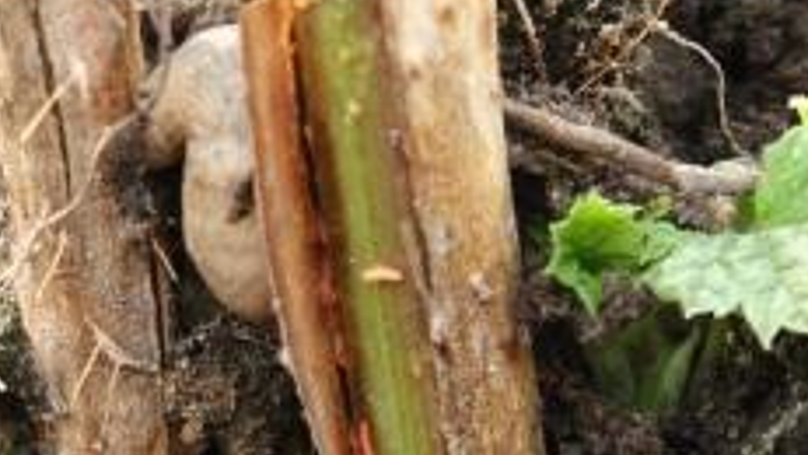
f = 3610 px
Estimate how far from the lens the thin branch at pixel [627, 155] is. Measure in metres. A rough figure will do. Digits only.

0.26

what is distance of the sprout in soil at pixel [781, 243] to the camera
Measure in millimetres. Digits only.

251

